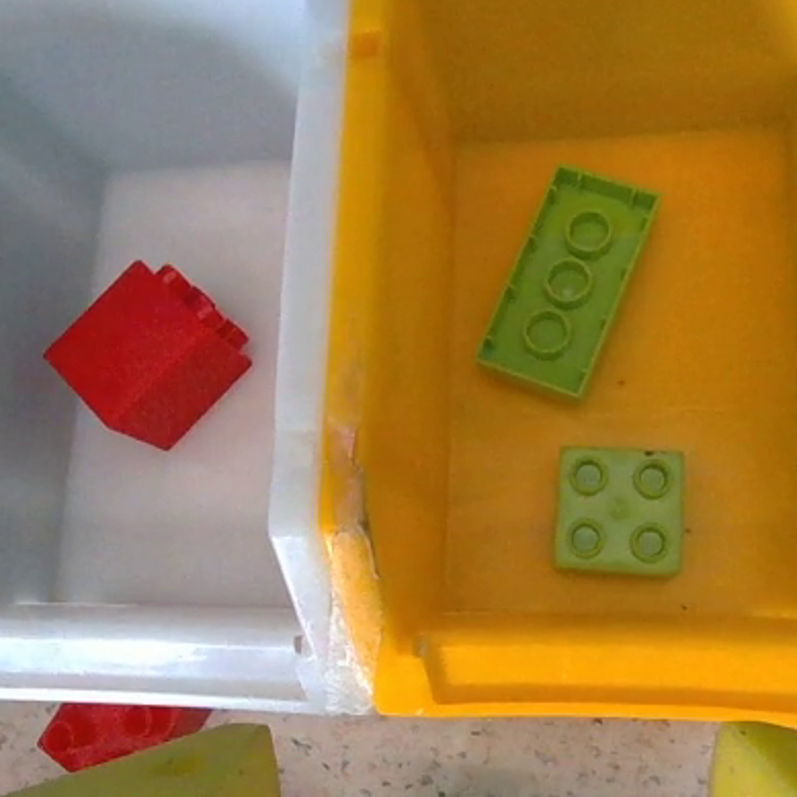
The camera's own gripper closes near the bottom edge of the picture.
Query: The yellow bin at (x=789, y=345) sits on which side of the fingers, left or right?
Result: right
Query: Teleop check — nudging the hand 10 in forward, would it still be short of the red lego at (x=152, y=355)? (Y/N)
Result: N
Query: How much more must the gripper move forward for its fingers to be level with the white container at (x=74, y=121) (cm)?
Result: 19.1 cm
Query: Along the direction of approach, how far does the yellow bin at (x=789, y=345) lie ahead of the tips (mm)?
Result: 148 mm
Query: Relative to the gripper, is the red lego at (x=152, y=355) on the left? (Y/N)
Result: Y
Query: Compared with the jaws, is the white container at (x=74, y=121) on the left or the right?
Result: left
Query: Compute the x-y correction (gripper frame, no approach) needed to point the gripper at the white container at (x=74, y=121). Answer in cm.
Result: left: 12.4 cm, up: 6.0 cm
